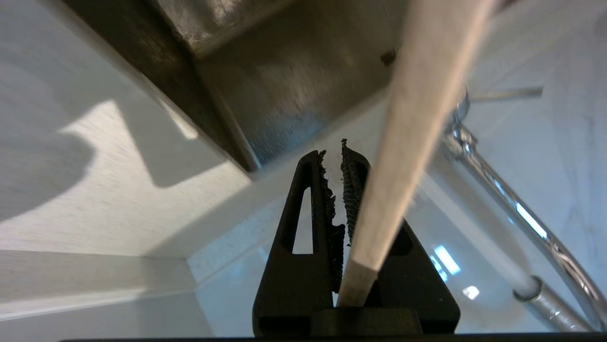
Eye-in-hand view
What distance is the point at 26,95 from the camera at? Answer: around 14.1 cm
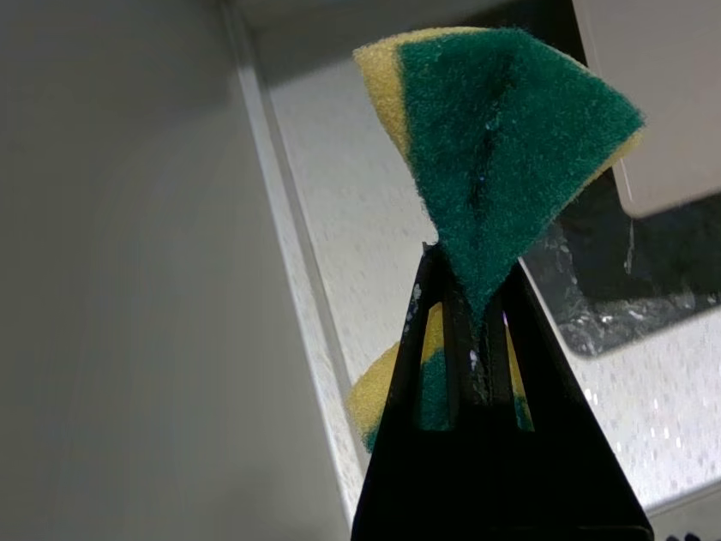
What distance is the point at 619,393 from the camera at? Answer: around 34.8 cm
